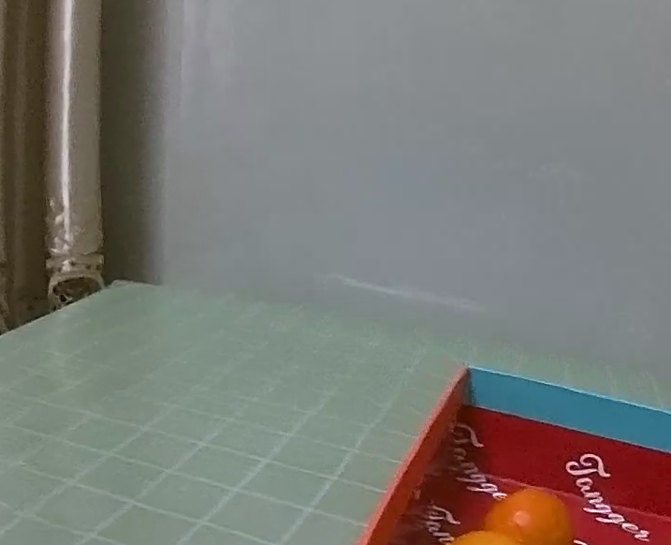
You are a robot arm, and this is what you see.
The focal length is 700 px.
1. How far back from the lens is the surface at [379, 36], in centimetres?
~61.1 cm.
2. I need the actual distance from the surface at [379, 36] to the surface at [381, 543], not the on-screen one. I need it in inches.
~19.8 in.
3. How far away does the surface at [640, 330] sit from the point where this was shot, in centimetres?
~56.6 cm.
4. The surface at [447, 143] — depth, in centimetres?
~60.6 cm.
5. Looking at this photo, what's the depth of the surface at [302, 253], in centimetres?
~67.1 cm.
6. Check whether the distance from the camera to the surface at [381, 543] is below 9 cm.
No.
